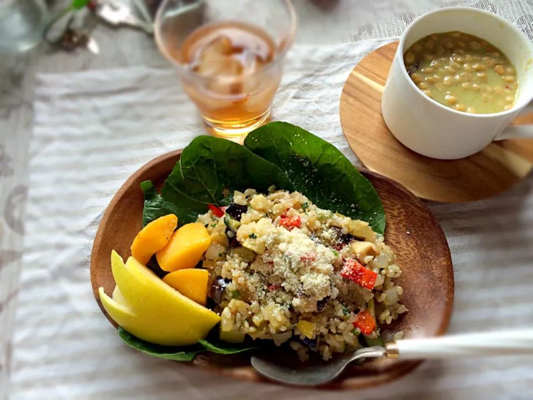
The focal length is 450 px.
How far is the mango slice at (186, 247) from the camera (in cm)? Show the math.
Endpoints: (203, 225), (164, 271)
Actual size ~ 3.8 cm
Size in the image = sqrt((203 - 164)**2 + (271 - 225)**2) = 60 px
Distance from the camera = focal length * actual size / size in the image = 450 * 3.8 / 60 = 28.5 cm
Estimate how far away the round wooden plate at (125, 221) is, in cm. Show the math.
Endpoints: (92, 252), (455, 287)
Actual size ~ 24.1 cm
Size in the image = sqrt((455 - 92)**2 + (287 - 252)**2) = 365 px
Distance from the camera = focal length * actual size / size in the image = 450 * 24.1 / 365 = 29.7 cm
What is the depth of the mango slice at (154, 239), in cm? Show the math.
Endpoints: (133, 257), (176, 216)
Actual size ~ 3.8 cm
Size in the image = sqrt((176 - 133)**2 + (257 - 216)**2) = 59 px
Distance from the camera = focal length * actual size / size in the image = 450 * 3.8 / 59 = 29.0 cm
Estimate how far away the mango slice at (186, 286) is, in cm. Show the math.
Endpoints: (162, 279), (208, 279)
Actual size ~ 2.8 cm
Size in the image = 208 - 162 = 46 px
Distance from the camera = focal length * actual size / size in the image = 450 * 2.8 / 46 = 27.4 cm
